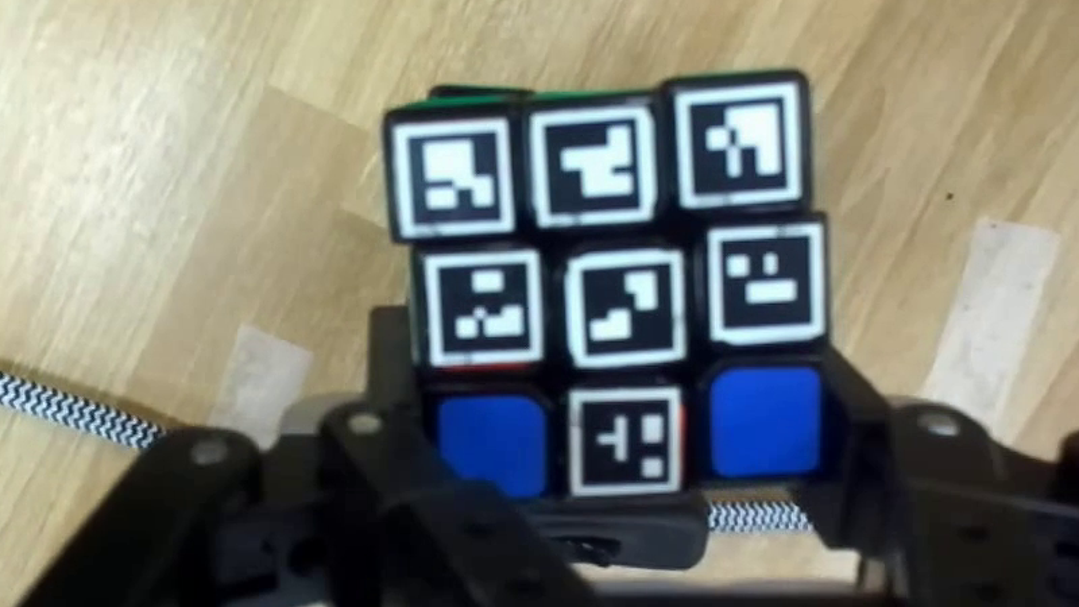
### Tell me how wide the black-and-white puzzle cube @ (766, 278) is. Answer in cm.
I'd put it at 1.6cm.

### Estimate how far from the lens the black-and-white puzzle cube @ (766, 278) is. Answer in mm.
Maybe 128mm.

